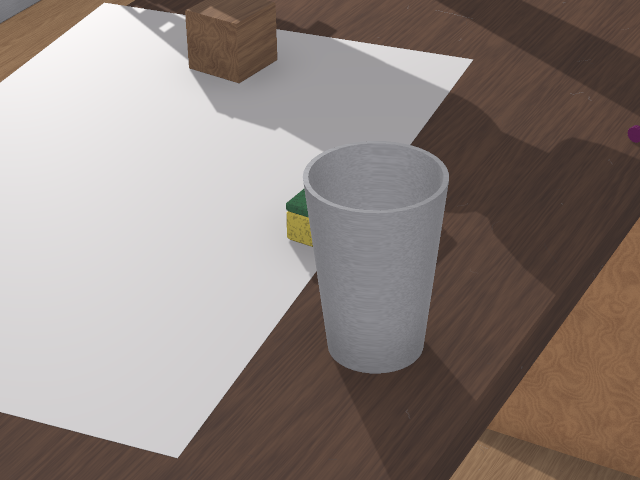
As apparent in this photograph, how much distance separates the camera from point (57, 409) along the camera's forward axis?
0.856 m

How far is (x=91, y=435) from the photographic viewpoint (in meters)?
0.836

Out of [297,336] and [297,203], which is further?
[297,203]

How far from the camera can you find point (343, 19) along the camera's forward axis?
1.303m

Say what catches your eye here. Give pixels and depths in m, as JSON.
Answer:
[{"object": "cube", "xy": [231, 37], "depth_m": 1.183}]

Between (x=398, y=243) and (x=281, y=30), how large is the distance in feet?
1.642

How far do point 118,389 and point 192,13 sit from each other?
0.417 meters

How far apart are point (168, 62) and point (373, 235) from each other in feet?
1.531

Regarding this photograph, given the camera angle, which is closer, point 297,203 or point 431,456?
point 431,456

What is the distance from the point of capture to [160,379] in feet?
2.881

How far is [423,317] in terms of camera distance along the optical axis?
87.3 cm

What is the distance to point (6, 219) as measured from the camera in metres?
1.032

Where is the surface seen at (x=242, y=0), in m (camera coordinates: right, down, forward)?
(-0.061, -0.190, 1.213)

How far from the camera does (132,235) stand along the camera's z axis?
1012mm

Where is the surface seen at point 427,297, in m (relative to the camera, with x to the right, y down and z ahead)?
(0.061, 0.033, 0.867)

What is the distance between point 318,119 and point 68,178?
19.5 centimetres

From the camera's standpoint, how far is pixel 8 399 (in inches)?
34.04

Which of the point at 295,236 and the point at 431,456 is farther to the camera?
the point at 295,236
